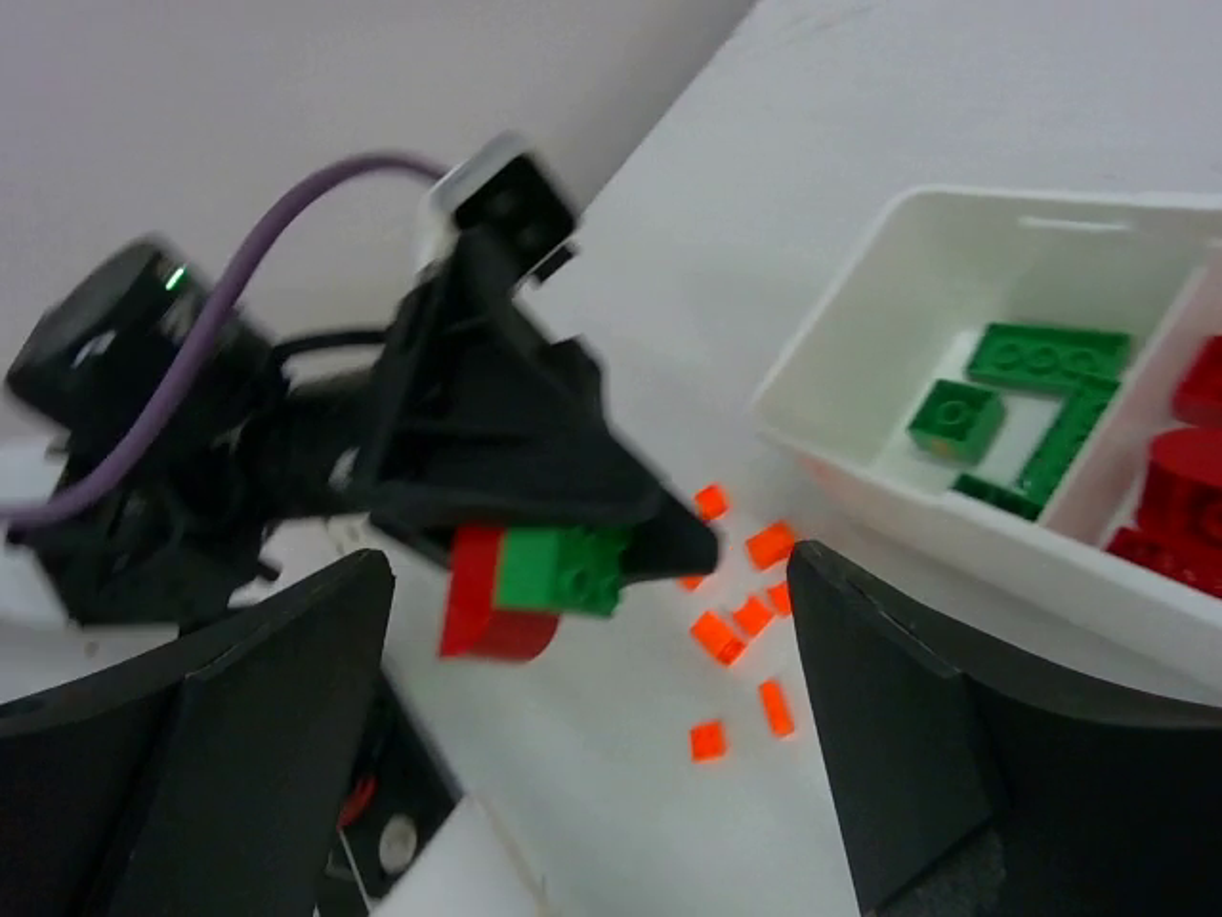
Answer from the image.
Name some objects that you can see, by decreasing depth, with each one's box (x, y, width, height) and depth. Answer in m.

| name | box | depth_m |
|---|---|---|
| small orange piece | [747, 522, 49, 47] | 0.390 |
| small orange piece | [731, 594, 44, 44] | 0.382 |
| small orange piece | [689, 611, 56, 56] | 0.380 |
| white plastic bin | [754, 189, 468, 495] | 0.368 |
| small orange piece | [689, 720, 38, 42] | 0.361 |
| small orange piece | [758, 678, 38, 59] | 0.349 |

